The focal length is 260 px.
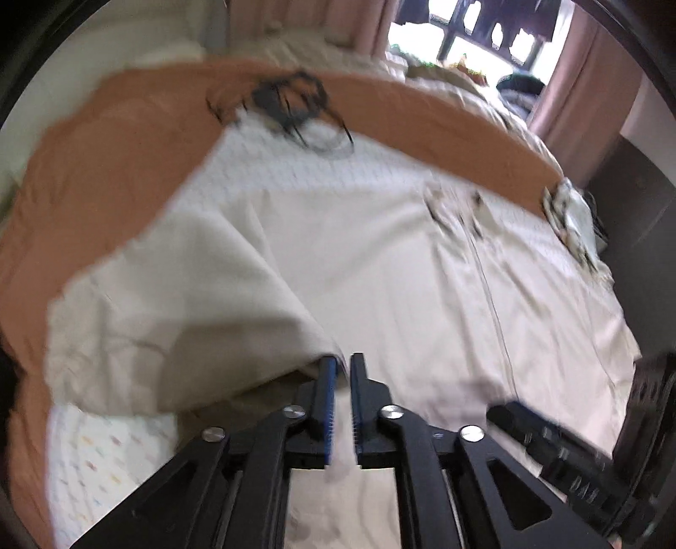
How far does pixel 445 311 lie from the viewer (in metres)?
0.286

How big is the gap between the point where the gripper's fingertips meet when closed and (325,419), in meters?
0.058

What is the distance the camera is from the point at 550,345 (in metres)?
0.300

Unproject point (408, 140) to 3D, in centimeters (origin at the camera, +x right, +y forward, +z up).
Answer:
(15.9, 51.0, 35.0)

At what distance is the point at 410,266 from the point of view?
316mm

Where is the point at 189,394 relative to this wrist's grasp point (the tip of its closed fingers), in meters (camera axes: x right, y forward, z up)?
(-0.110, 0.025, -0.040)

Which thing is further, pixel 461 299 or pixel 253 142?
pixel 253 142

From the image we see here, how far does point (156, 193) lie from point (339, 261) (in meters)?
0.298

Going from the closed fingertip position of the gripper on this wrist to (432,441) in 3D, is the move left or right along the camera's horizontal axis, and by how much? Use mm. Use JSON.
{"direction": "right", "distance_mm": 27}

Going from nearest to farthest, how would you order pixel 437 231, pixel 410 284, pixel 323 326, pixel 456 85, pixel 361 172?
pixel 323 326 < pixel 410 284 < pixel 437 231 < pixel 361 172 < pixel 456 85

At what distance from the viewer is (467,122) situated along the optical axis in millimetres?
503

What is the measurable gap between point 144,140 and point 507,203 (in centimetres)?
83.0

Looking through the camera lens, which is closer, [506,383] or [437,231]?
[506,383]

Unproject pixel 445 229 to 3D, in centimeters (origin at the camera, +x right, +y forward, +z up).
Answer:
(16.8, 37.8, 10.1)

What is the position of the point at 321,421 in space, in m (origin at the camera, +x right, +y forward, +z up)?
(-0.005, 0.072, -0.039)

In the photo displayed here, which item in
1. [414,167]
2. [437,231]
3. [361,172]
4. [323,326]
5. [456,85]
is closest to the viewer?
[323,326]

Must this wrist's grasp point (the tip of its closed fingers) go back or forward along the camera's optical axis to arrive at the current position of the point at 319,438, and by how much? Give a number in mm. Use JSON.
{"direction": "back", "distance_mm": 63}

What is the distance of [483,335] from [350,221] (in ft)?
0.746

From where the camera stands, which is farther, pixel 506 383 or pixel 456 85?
pixel 456 85

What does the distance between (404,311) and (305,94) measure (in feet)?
1.561

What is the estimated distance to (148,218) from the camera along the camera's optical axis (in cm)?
27.0

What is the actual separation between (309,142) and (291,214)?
0.710ft

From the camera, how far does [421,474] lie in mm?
48

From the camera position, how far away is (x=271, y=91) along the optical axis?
14.44 inches

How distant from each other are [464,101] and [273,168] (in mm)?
584

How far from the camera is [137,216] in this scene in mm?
266

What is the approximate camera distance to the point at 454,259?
0.344 metres
